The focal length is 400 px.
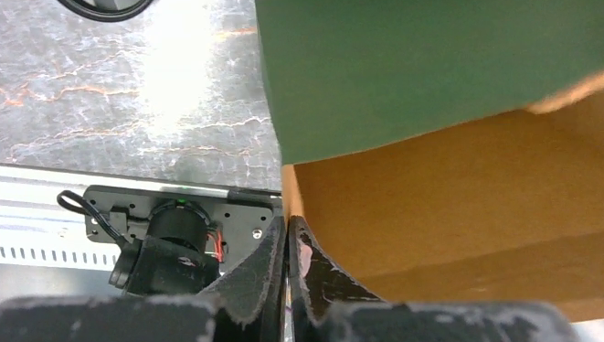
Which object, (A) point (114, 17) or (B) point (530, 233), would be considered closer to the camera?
(B) point (530, 233)

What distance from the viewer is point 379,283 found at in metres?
0.22

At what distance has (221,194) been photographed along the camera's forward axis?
1.417ft

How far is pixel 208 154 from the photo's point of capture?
1.334ft

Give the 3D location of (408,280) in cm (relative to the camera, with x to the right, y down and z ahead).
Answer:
(5.9, 6.0, 21.8)

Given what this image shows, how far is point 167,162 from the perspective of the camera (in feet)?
1.33

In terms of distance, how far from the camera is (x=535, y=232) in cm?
23.5

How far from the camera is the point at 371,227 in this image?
25.6 centimetres

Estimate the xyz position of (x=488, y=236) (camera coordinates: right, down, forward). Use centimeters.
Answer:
(11.2, 3.9, 23.8)

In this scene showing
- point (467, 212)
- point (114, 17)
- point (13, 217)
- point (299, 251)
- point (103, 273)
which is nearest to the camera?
point (299, 251)

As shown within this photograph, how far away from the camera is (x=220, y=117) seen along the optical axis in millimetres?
389

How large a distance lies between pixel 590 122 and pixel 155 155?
1.220ft

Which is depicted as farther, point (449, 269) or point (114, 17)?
point (114, 17)

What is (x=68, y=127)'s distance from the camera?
14.78 inches

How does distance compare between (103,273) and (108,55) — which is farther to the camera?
(103,273)

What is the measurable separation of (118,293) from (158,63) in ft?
0.97

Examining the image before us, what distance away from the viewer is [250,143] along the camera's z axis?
406mm

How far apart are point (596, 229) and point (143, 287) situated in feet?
0.99

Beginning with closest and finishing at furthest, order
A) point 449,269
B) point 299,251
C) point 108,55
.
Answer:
point 299,251 < point 449,269 < point 108,55

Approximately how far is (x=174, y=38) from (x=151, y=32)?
0.02 meters

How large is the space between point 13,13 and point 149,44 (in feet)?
0.36

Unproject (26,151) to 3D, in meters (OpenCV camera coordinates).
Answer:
(-0.274, -0.019, 0.382)

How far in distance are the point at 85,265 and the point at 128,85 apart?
0.23 m
